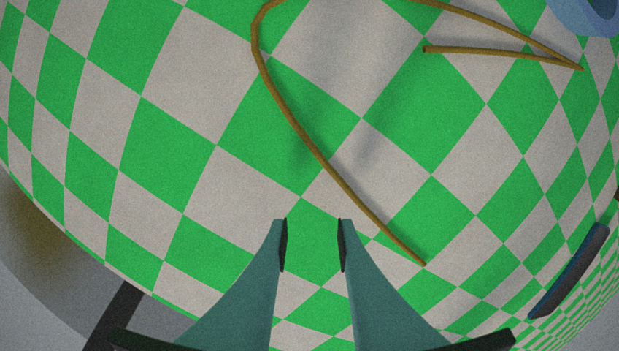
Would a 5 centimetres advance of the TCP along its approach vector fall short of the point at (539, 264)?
no

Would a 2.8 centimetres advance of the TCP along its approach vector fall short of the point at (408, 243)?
no

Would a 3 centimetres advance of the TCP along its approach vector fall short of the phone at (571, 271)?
no

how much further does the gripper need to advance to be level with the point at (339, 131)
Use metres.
0.014 metres

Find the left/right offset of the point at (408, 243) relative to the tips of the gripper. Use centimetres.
right: 5.6 centimetres

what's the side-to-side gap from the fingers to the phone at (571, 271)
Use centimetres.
right: 29.2 centimetres

